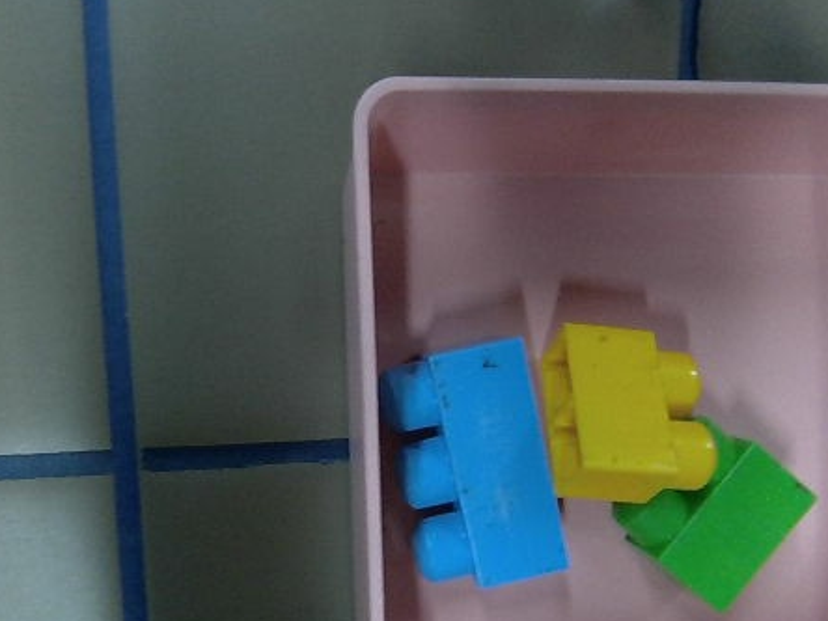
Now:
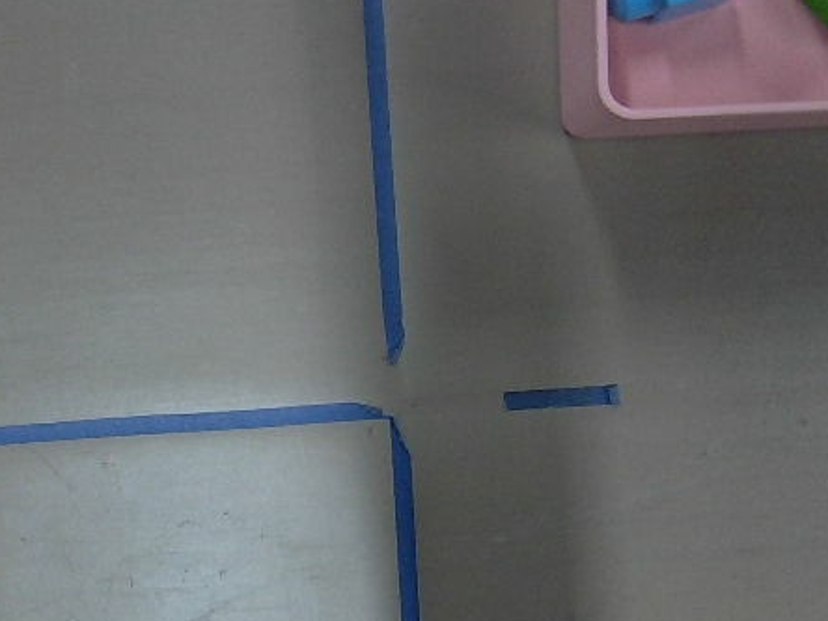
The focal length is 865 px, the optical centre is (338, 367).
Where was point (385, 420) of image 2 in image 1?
out of view
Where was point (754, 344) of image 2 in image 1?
out of view
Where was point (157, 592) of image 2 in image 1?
out of view
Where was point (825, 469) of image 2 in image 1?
out of view
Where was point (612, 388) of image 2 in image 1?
out of view
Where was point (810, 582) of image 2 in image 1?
out of view
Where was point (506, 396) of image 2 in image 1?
out of view
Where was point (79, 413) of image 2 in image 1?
out of view
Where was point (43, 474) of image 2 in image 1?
out of view
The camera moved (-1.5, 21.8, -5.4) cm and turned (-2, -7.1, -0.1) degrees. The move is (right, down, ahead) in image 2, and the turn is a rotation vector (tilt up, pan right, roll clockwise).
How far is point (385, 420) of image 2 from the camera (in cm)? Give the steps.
Same point in image 1: out of view, so can't triangulate
Depth by eye ≈ 45.9 cm
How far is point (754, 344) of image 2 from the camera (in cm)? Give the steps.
Same point in image 1: out of view, so can't triangulate
Depth by eye ≈ 45.1 cm
